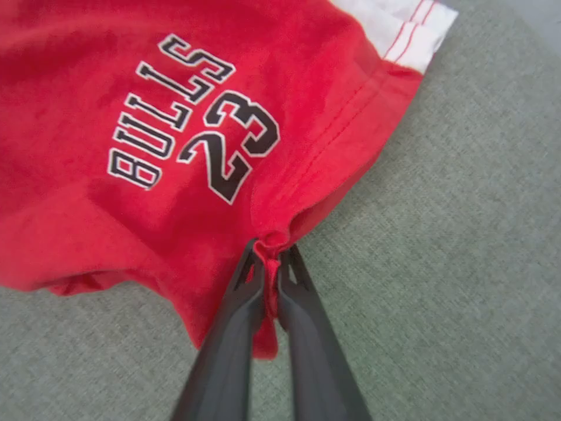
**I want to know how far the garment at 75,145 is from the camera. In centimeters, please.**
11.7 cm

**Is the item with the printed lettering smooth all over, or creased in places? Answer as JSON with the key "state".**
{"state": "creased in places"}

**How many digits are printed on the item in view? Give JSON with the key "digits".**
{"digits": 2}

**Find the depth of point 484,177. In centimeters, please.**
13.6 cm

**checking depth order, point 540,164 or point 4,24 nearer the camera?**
point 4,24

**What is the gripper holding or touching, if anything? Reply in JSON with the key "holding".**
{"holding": "red garment"}

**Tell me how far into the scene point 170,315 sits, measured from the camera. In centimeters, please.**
11.3 cm

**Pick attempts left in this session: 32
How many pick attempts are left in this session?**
There are 32 pick attempts left.

